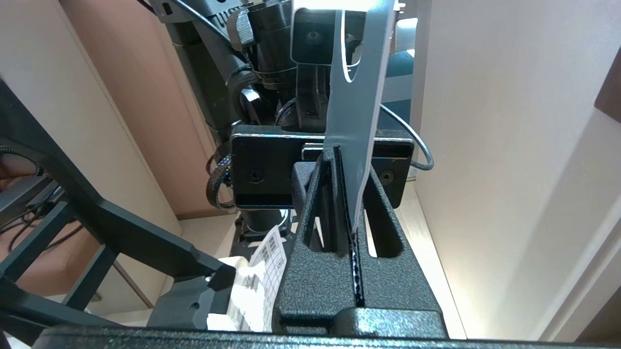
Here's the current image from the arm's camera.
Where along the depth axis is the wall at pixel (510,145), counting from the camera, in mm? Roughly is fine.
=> 614
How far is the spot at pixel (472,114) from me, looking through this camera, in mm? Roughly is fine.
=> 766
